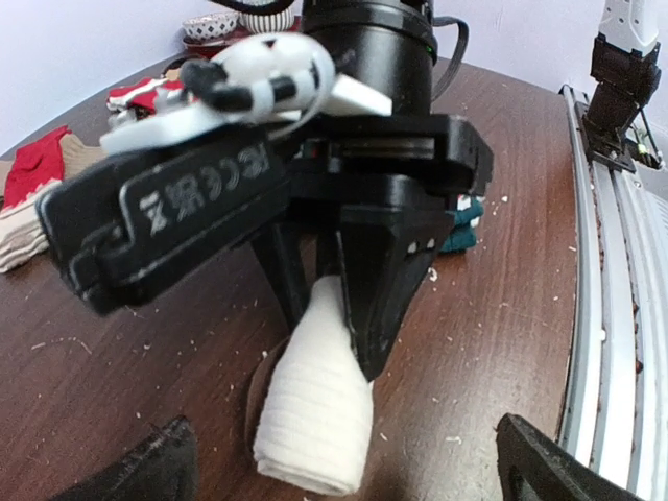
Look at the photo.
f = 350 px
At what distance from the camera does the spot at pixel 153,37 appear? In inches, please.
Approx. 20.2 inches.

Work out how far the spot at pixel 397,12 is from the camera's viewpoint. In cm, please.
Approx. 10.4 centimeters.

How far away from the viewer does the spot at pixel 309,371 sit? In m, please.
Approx. 0.119 meters.

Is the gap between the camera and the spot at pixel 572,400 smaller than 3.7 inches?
No.

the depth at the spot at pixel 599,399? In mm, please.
Approx. 150 millimeters.

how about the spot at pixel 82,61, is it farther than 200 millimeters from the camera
Yes.

